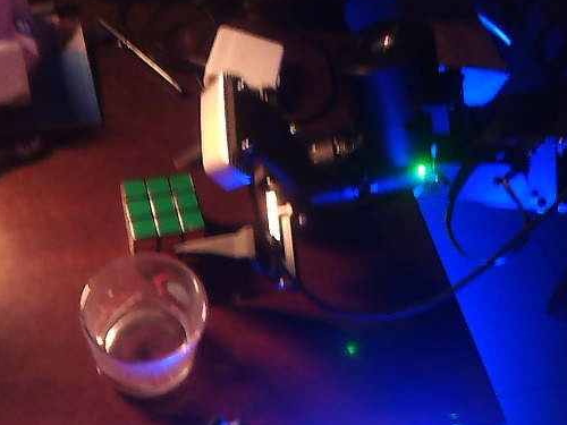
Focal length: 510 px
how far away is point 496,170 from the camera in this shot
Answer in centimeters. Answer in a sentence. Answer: It's 31.6 centimeters away.
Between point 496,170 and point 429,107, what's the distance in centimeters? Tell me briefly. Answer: Approximately 5.6 centimeters.
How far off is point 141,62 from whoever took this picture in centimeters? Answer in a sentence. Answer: That's 57.8 centimeters.
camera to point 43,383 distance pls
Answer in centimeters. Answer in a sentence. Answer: That's 38.0 centimeters.
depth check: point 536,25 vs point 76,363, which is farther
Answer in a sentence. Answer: The more distant is point 536,25.
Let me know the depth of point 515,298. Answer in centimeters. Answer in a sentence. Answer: I'd say 144.5 centimeters.
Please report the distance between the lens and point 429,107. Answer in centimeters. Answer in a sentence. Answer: I'd say 31.8 centimeters.
